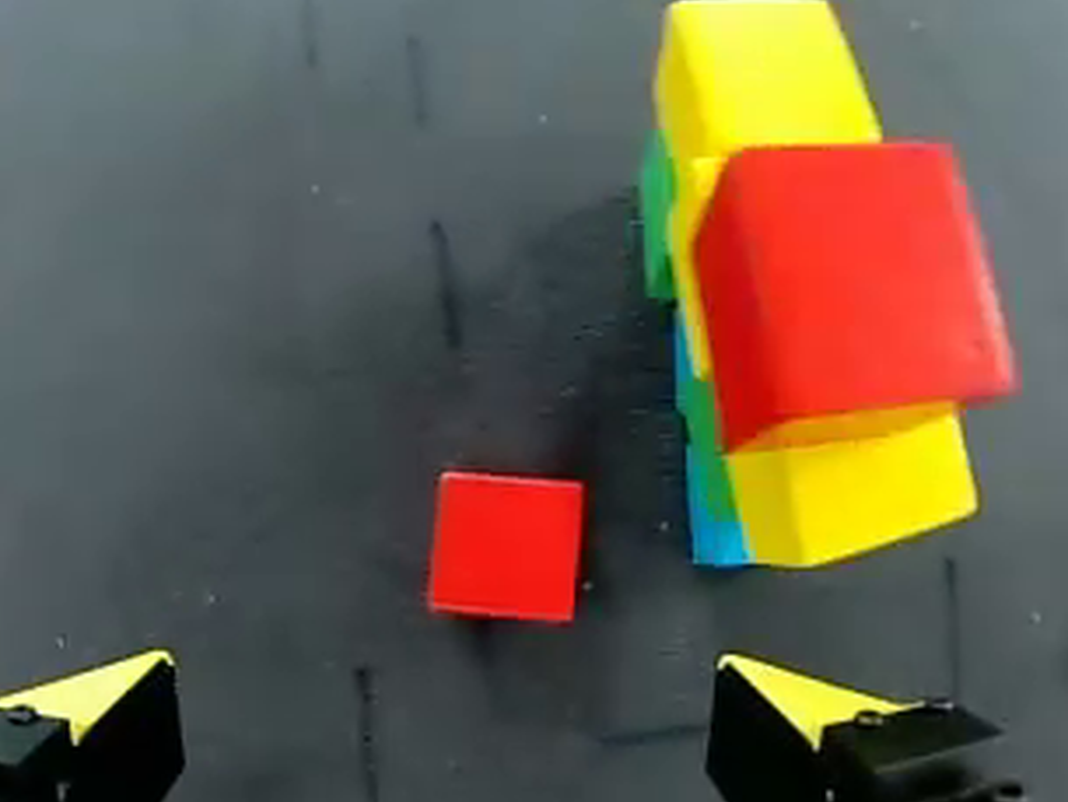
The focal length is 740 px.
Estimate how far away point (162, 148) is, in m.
0.216
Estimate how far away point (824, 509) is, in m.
0.091
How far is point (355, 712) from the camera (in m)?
0.177
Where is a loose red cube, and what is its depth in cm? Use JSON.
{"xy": [509, 544], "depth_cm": 15.3}
